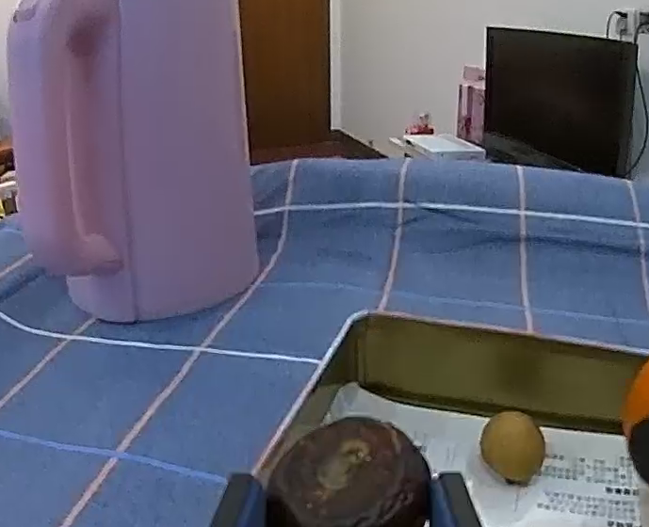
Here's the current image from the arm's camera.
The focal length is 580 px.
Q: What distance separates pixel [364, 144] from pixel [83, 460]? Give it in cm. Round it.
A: About 393 centimeters.
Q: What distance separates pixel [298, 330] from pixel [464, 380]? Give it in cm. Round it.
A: About 11 centimeters.
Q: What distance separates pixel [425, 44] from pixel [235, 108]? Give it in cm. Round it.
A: About 284 centimeters.
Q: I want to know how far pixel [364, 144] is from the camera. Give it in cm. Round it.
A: About 402 centimeters.
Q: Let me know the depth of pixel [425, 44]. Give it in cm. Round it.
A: About 291 centimeters.
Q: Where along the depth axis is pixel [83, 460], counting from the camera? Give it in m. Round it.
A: About 0.22 meters.
